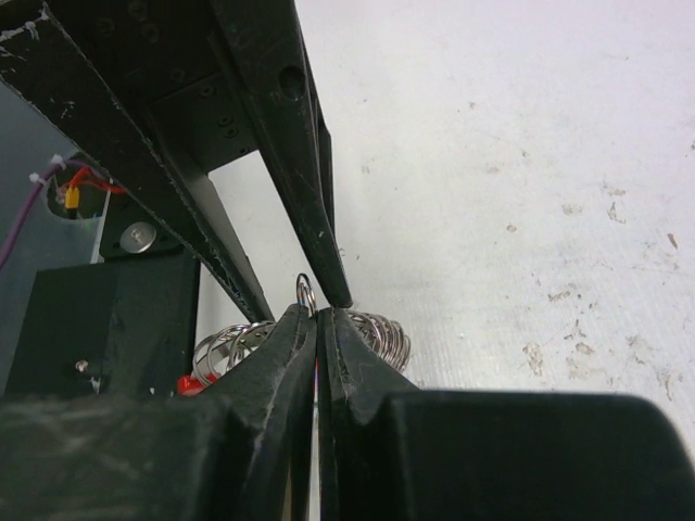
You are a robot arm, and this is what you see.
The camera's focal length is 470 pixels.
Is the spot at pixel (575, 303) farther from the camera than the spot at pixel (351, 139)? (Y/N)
N
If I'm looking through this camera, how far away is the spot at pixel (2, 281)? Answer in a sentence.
The camera is 370 millimeters from the spot at pixel (2, 281).
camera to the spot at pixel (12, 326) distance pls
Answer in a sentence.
It's roughly 347 millimeters from the lens.
